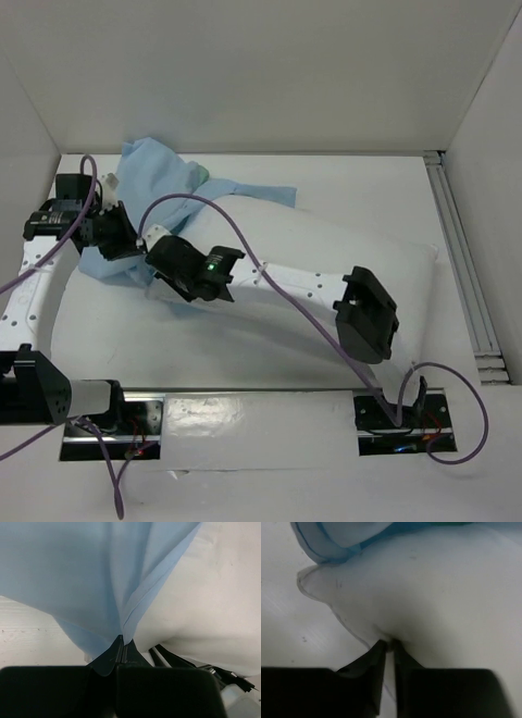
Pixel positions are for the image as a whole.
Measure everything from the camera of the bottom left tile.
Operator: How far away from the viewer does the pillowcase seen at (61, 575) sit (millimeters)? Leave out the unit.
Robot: 263
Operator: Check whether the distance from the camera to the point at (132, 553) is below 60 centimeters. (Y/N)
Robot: Y
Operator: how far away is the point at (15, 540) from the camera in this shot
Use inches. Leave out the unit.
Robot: 8.6
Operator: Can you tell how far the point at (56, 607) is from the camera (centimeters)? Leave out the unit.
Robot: 27.7
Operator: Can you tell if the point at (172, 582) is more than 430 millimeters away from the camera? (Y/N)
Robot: N
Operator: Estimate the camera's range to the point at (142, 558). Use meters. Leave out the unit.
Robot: 0.271
